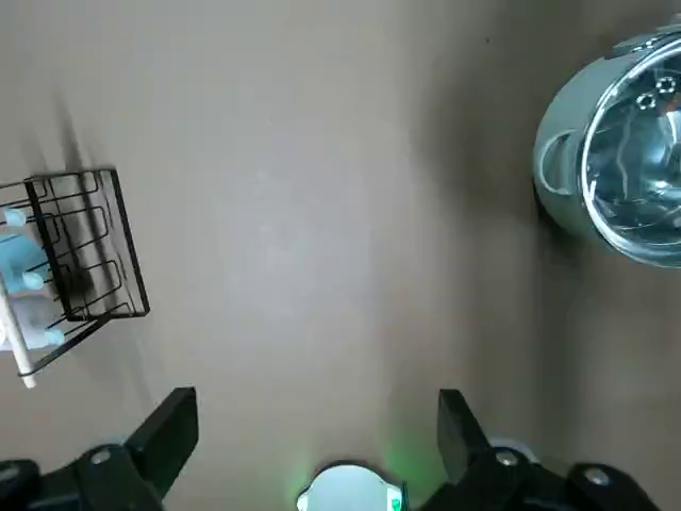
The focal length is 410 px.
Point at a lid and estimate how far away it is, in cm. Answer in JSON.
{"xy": [630, 165], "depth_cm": 51.8}
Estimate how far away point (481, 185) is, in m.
0.57
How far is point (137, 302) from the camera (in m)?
0.65
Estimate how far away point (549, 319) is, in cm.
62.5
